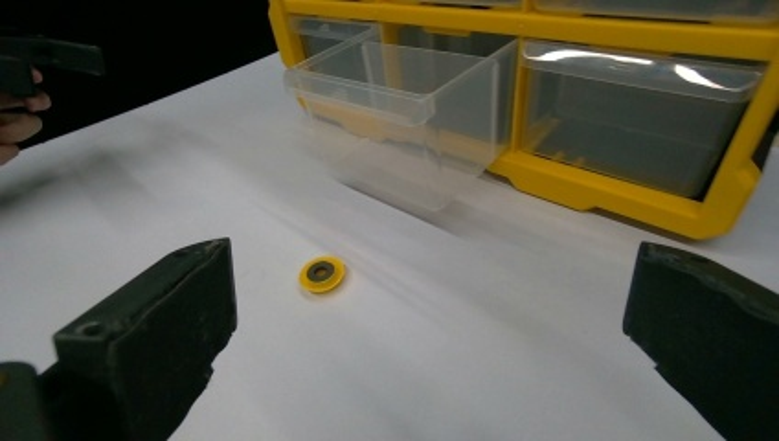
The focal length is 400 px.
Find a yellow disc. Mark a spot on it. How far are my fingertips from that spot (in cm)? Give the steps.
Where the fingertips would meet: at (420, 243), depth ≈ 11.2 cm
Yellow disc: at (322, 272), depth ≈ 25.9 cm
Ahead = object depth - fingertip depth = 25.9 - 11.2 = 14.7 cm
Right of the fingertips ≈ -5.2 cm
Down from the fingertips ≈ 2.8 cm
Straight-line distance = sqrt(ahead^2 + right^2 + down^2) = sqrt(14.7^2 + (-5.2)^2 + 2.8^2) = 15.8 cm
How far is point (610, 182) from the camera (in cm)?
25.7
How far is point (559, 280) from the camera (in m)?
0.230
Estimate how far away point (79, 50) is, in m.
0.359
